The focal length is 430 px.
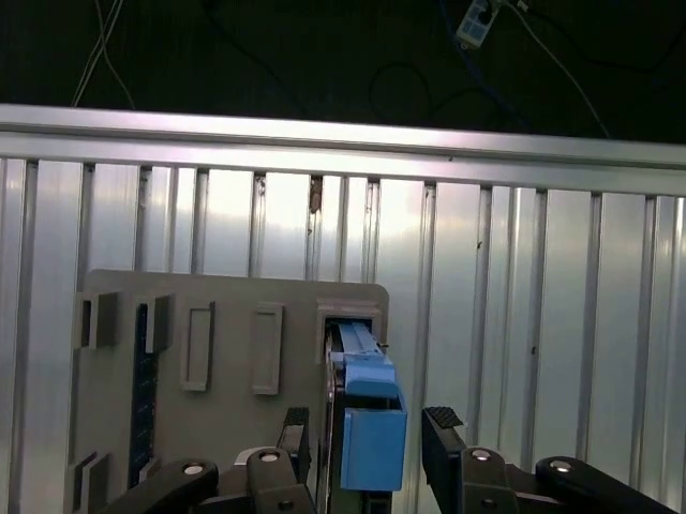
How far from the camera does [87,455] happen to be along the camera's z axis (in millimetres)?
288

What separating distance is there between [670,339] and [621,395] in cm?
5.4

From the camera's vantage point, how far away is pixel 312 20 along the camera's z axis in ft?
3.687

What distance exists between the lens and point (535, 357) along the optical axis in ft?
0.992

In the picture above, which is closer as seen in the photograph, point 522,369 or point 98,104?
point 522,369

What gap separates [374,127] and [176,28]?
1.087 m

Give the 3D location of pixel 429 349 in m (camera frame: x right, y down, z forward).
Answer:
(0.062, 0.062, 0.299)

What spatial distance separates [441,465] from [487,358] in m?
0.190

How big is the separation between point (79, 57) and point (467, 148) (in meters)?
1.231

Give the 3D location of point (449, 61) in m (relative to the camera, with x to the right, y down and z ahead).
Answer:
(0.291, -0.534, 1.127)

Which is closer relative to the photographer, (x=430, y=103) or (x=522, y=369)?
(x=522, y=369)

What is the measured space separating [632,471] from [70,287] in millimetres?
420

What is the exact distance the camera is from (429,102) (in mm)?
1128

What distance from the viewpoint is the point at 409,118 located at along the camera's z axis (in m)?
1.127

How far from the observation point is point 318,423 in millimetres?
286

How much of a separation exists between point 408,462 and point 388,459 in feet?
0.593

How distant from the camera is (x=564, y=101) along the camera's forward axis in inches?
44.72

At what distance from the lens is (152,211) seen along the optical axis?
0.974 feet

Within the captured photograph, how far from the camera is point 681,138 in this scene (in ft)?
3.761

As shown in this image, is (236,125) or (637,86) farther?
(637,86)

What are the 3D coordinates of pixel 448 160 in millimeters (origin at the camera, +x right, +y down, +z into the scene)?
(76, -72, 301)
